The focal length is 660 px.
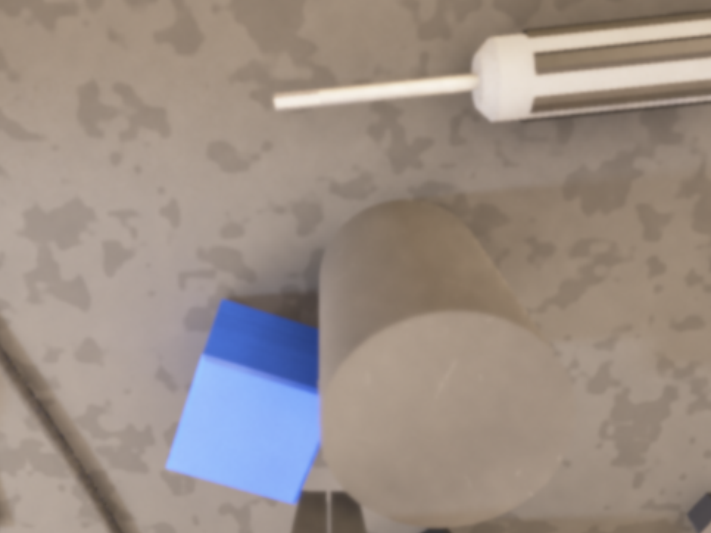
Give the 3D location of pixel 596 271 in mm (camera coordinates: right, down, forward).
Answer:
(63, 1, 177)

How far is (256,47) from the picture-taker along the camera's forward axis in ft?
0.501

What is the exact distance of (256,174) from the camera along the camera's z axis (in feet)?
0.535

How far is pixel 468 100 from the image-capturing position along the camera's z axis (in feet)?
0.524

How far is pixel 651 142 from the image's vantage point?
0.543ft

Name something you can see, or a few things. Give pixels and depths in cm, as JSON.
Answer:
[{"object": "cube", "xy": [253, 405], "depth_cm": 14.9}, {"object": "screwdriver", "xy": [598, 68], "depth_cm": 14.0}, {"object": "cylinder", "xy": [433, 373], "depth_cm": 10.8}]

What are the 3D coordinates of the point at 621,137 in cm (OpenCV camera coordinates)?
(6.5, -3.1, 16.5)

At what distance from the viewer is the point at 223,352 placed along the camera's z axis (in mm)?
148

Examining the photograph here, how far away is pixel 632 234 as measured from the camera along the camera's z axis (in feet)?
0.571

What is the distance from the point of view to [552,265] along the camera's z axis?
17.6 cm

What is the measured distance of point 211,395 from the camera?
14.7 centimetres
